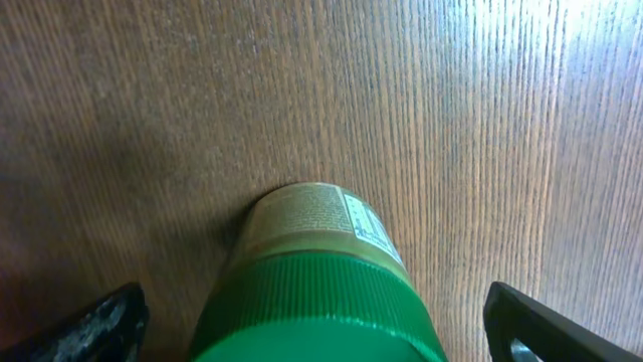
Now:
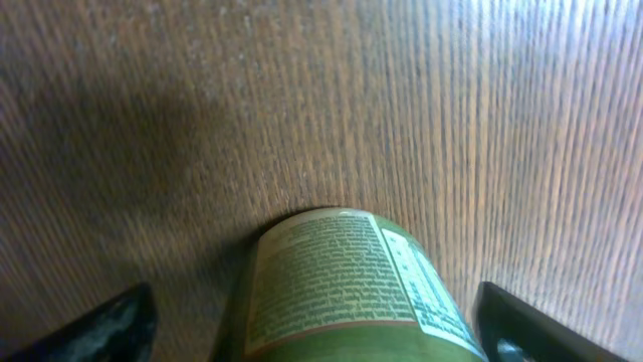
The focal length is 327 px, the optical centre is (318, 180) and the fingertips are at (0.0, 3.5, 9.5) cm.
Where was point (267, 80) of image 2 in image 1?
[267, 89]
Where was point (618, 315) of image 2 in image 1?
[536, 280]
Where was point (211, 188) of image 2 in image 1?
[222, 167]
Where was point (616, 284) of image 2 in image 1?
[531, 253]
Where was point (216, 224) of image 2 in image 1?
[224, 195]
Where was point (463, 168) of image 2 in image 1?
[407, 156]
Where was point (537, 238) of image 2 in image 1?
[467, 214]
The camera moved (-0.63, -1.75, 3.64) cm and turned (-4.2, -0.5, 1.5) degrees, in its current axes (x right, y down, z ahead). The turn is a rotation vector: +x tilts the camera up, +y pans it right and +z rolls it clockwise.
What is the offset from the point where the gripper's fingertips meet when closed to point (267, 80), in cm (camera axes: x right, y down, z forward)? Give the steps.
Match in image 1: (267, 89)
Lens distortion: small
Corrected for the turn = (267, 89) rotated by (4.2, 0.5, -1.5) degrees = (266, 64)
Shift in y = 64 - 80 = -16 px
Pixels from centre = 64 - 180 = -116 px
Depth = (focal length · move down - pixels from centre · move ahead) / shift = (327 · (-1.75) - (-116) · 3.64) / (-16) = (-572.25 - (-422.24)) / (-16) = -150.01 / (-16) = 9.4 cm
Right of the camera = (x - centre x) · depth / focal length = (267 - 318) · 9.4 / 327 = -1.5 cm
Down from the camera = (y - centre y) · depth / focal length = (80 - 180) · 9.4 / 327 = -2.9 cm
Offset = (right, down, depth) - fingertips = (-1.5, -2.9, 9.4) - (0.0, 3.5, 9.5) = (-1.5, -6.4, -0.1) cm
Between the fingers? no
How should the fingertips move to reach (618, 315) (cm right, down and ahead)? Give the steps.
Match in image 1: (536, 280)
Lens distortion: small
Corrected for the turn = (536, 280) rotated by (4.2, 0.5, -1.5) degrees = (538, 249)
Shift in x = 538 - 618 = -80 px
Pixels from centre = 538 - 318 = 220 px
Depth = (focal length · move right - pixels from centre · move ahead) / shift = (327 · (-0.63) - 220 · 3.64) / (-80) = (-206.01 - 800.8) / (-80) = -1006.81 / (-80) = 12.6 cm
Right of the camera ≈ 11.7 cm
Down from the camera ≈ 5.3 cm
Offset = (right, down, depth) - fingertips = (11.7, 5.3, 12.6) - (0.0, 3.5, 9.5) = (11.7, 1.8, 3.1) cm
Between the fingers? no
